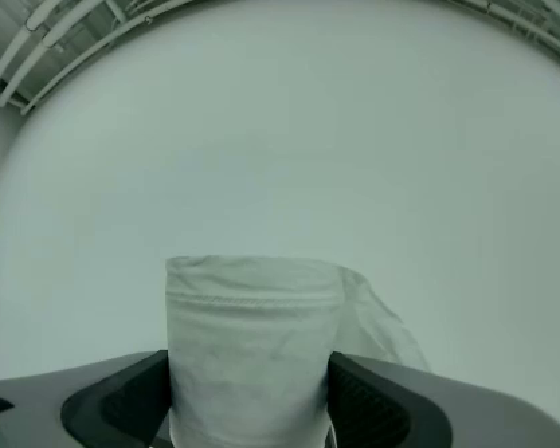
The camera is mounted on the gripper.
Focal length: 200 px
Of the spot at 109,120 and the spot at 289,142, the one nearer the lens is the spot at 289,142.
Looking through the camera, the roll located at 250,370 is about 2 inches away.
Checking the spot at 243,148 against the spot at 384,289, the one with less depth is the spot at 384,289.
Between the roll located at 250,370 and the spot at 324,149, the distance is 11 inches.
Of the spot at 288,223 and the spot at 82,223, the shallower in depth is the spot at 288,223.
